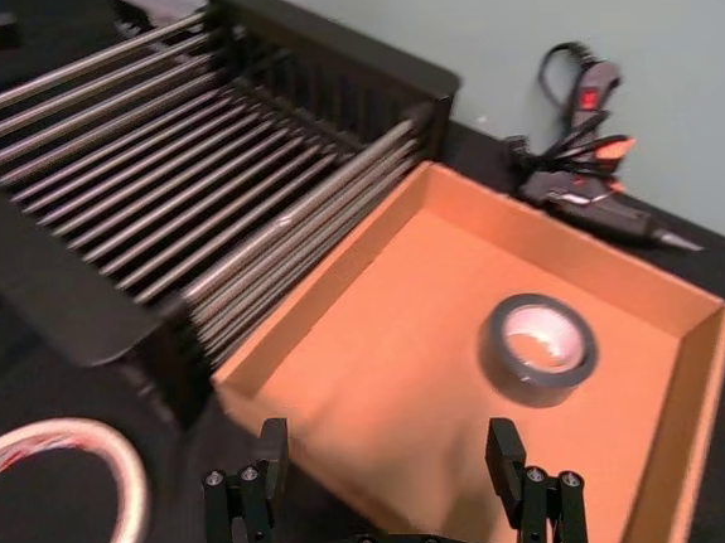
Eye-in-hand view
the surface at 173,32 z distance from camera (centimeters): 36.4
the surface at 412,76 range from camera (centimeters): 31.3
extra depth of the surface at 154,90 over the silver tape @ 540,350 (centimeters): 8.7
distance camera to the surface at 406,407 (centimeters): 26.3
further back: the white tape @ 54,491 or the surface at 472,227: surface at 472,227
